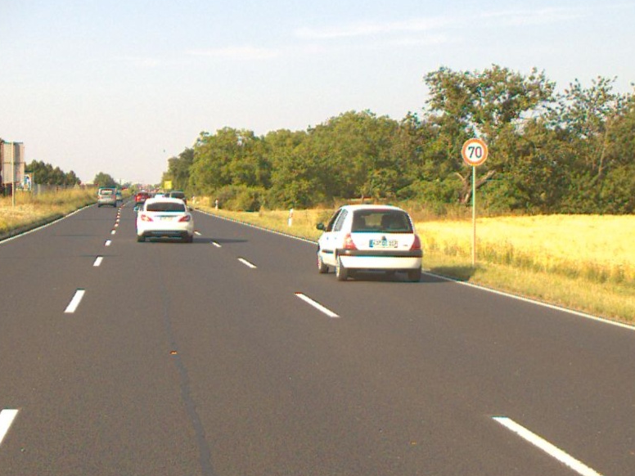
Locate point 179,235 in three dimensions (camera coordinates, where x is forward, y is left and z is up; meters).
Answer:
(42.56, 4.46, 0.08)

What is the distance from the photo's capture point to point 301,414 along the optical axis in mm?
9600

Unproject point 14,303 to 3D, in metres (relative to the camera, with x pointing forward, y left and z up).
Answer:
(18.41, 4.28, -0.89)

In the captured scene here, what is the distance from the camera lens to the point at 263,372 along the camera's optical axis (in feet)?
38.4

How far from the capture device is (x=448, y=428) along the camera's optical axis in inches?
362

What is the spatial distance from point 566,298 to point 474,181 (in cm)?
5683

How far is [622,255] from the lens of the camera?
99.1 feet

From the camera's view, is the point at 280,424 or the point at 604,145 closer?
the point at 280,424

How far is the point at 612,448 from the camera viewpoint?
8.58 m

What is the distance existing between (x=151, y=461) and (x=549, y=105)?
70998 millimetres

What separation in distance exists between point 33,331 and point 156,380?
3895 mm

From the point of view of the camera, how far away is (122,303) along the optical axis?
1886 centimetres

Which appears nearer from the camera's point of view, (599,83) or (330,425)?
(330,425)

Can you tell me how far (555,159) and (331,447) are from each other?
67.6 metres

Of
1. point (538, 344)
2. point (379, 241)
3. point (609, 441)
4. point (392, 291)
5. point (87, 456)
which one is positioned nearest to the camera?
point (87, 456)

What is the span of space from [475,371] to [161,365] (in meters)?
2.85

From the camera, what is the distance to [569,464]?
8.09 metres

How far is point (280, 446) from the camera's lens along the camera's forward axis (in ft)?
27.4

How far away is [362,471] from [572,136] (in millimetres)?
69593

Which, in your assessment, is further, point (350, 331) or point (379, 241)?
point (379, 241)

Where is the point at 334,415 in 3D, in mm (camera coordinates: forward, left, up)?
(9579, -113, -1216)

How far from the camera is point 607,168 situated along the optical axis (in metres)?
78.0

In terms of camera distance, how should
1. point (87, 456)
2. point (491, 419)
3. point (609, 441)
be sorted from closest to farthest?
1. point (87, 456)
2. point (609, 441)
3. point (491, 419)
